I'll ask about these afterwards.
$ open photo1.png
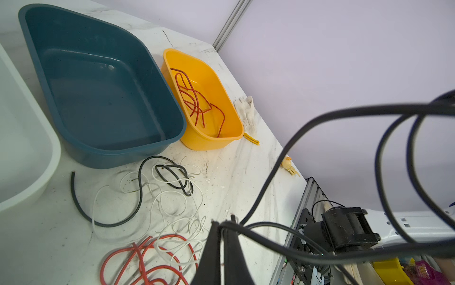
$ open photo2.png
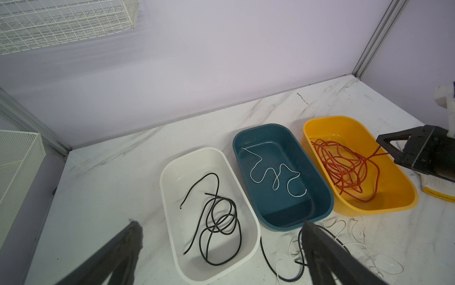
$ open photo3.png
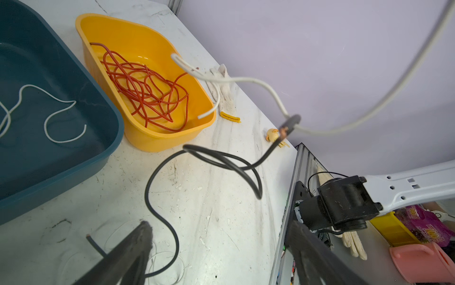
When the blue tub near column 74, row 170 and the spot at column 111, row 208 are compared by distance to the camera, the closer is the blue tub near column 74, row 170.
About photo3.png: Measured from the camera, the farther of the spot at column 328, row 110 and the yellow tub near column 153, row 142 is the spot at column 328, row 110.
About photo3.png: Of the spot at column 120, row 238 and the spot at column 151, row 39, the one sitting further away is the spot at column 151, row 39.
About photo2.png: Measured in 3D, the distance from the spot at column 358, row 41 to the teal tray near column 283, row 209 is 677 millimetres.
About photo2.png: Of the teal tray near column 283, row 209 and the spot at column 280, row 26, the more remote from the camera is the spot at column 280, row 26.
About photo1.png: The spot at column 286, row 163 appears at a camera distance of 545 millimetres.
